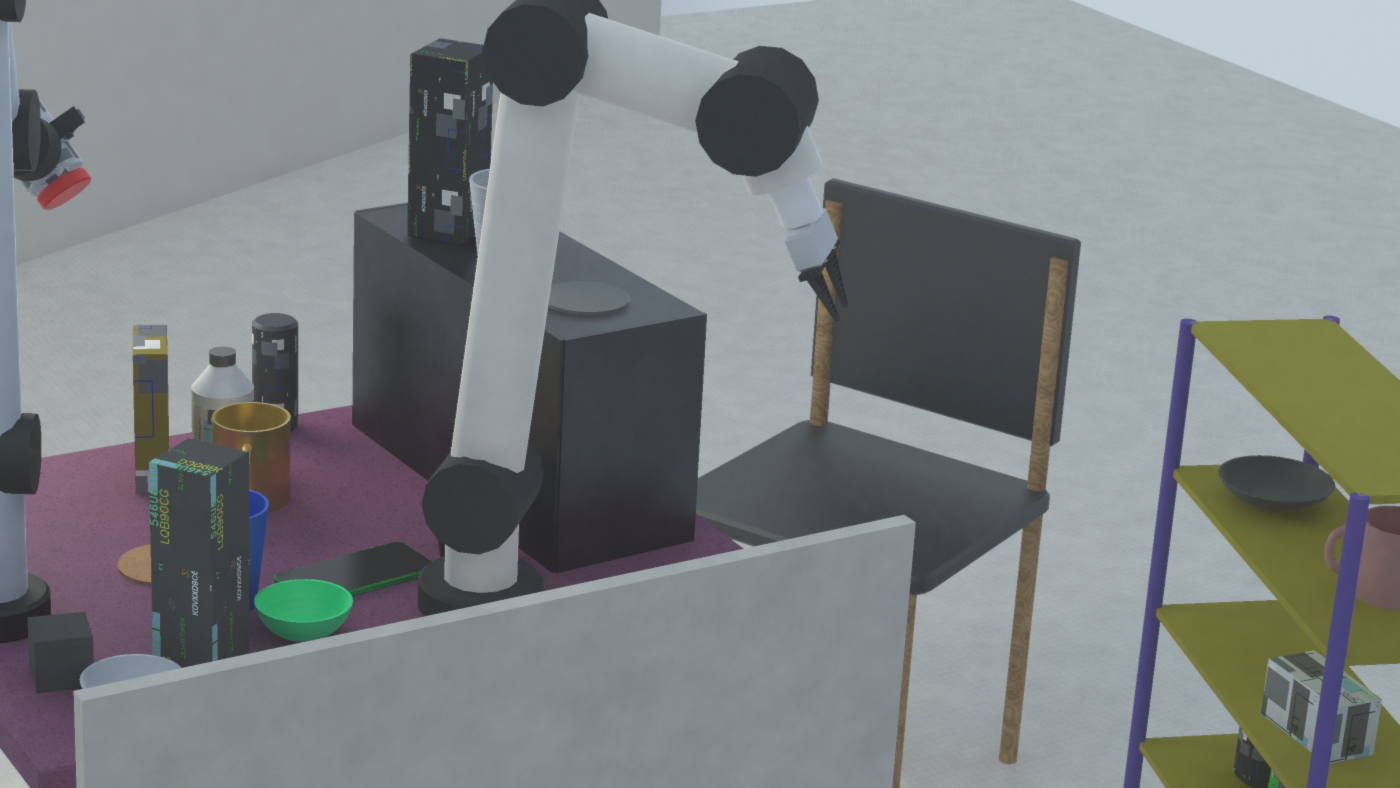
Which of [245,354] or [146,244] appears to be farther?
[146,244]

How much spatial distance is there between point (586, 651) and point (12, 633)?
1.917ft

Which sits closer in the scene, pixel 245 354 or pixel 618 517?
pixel 618 517

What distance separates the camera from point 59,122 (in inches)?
120.31

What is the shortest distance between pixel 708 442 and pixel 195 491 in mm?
2897

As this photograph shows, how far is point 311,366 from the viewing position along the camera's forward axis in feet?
19.259

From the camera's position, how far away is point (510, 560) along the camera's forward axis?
295.8 centimetres

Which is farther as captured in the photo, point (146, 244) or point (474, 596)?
point (146, 244)

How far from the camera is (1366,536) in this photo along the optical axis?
10.738 feet

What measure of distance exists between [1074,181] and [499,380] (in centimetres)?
459.5

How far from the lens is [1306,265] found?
22.250ft

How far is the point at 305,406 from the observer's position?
5675 mm

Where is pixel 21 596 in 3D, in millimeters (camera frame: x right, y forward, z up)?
(-671, 2891, -200)

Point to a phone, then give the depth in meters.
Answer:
(364, 568), 3.053 meters

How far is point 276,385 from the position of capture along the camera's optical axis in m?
3.362

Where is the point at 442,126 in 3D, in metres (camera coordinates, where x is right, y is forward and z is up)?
(-0.282, 3.201, 0.293)

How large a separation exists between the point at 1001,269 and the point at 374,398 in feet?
4.026

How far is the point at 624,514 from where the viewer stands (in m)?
3.111
